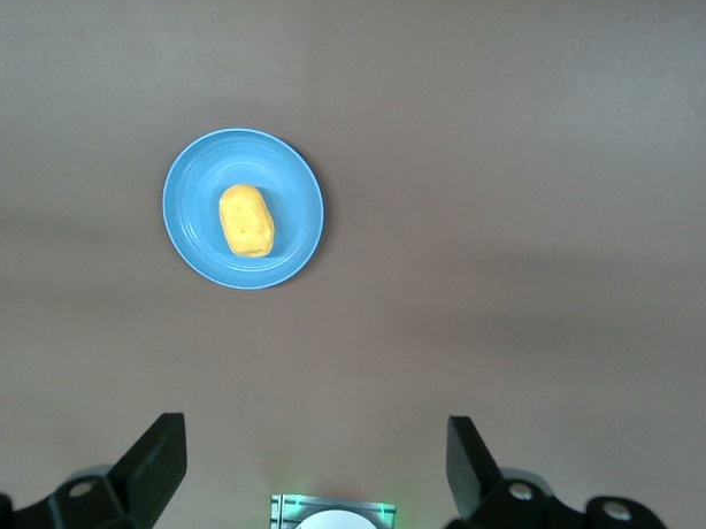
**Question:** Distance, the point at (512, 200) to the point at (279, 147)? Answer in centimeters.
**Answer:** approx. 29.3 cm

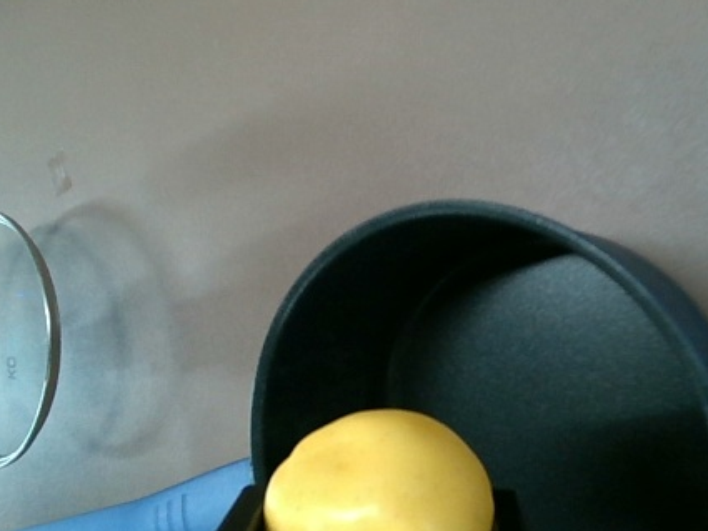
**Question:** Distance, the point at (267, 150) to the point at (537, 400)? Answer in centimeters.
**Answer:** approx. 20.5 cm

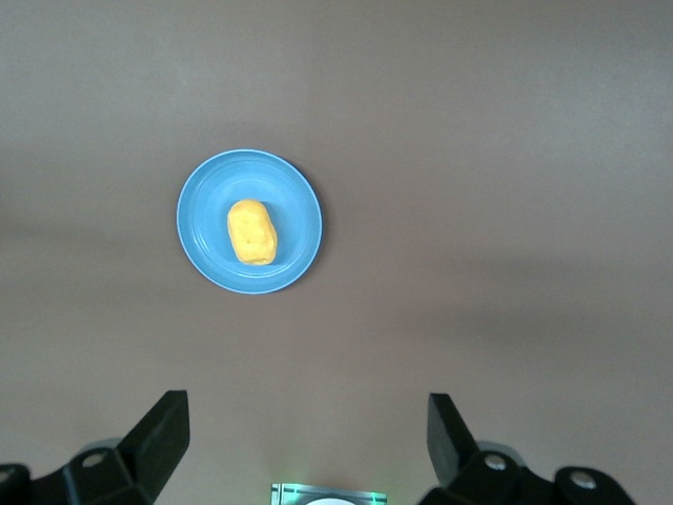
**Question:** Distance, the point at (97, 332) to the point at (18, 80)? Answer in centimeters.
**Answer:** approx. 37.0 cm

